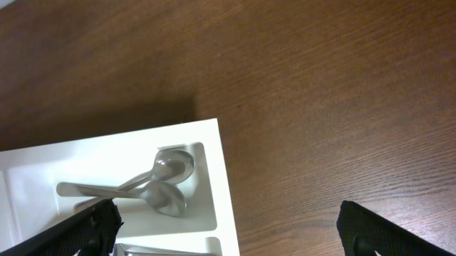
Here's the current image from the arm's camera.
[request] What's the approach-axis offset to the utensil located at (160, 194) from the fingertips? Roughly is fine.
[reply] Around 0.15 metres.
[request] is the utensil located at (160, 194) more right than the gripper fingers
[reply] No.
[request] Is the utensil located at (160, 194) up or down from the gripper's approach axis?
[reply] Down.
